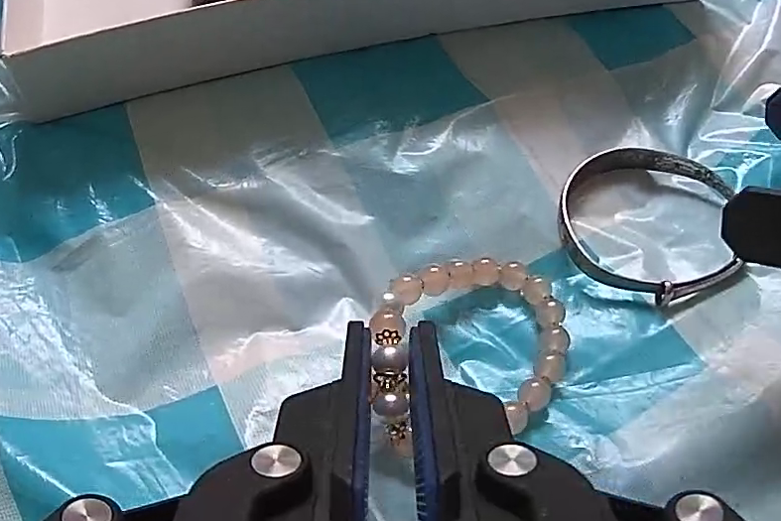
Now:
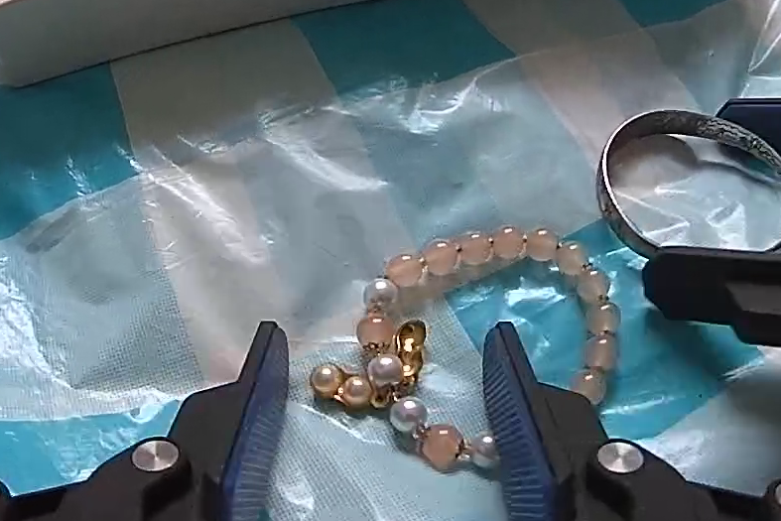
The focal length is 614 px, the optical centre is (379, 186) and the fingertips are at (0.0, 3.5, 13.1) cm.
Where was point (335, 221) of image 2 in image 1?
[329, 249]
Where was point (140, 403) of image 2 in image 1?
[157, 404]
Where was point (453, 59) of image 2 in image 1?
[432, 103]
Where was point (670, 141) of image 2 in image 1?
[630, 174]
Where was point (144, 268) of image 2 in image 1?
[160, 288]
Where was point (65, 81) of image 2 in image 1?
[83, 119]
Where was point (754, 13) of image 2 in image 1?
[716, 53]
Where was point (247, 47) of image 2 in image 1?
[248, 91]
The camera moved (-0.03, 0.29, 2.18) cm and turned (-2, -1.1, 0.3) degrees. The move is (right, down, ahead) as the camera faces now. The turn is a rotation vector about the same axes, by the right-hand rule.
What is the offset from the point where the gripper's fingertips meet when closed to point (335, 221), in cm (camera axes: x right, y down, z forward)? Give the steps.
In image 1: (329, 249)
Lens distortion: small
Corrected for the turn = (329, 249) rotated by (2, 1.1, -0.3) degrees = (341, 228)
Parallax in y = 228 − 221 = 7 px, too small to triangulate
Depth ≈ 14.4 cm
Right of the camera = (x − centre x) × depth / focal length = (335 − 379) × 14.4 / 614 = -1.0 cm
Down from the camera = (y − centre y) × depth / focal length = (221 − 186) × 14.4 / 614 = 0.8 cm
Offset = (right, down, depth) − fingertips = (-1.0, 0.8, 14.4) − (0.0, 3.5, 13.1) = (-1.0, -2.7, 1.3) cm
Between the fingers? no
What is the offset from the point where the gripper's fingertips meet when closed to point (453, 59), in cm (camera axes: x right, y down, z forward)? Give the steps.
In image 1: (432, 103)
Lens distortion: small
Corrected for the turn = (432, 103) rotated by (2, 1.1, -0.3) degrees = (444, 81)
Parallax in y = 81 − 59 = 22 px
Pixels from centre = 81 − 186 = -105 px
Depth = (focal length × move down − pixels from centre × move ahead) / parallax = (614 × 0.29 − (-105) × 2.18) / 22 = (178.06 − (-228.9)) / 22 = 406.96 / 22 = 18.5 cm
Right of the camera = (x − centre x) × depth / focal length = (453 − 379) × 18.5 / 614 = 2.2 cm
Down from the camera = (y − centre y) × depth / focal length = (59 − 186) × 18.5 / 614 = -3.8 cm
Offset = (right, down, depth) − fingertips = (2.2, -3.8, 18.5) − (0.0, 3.5, 13.1) = (2.2, -7.3, 5.4) cm
Between the fingers? no
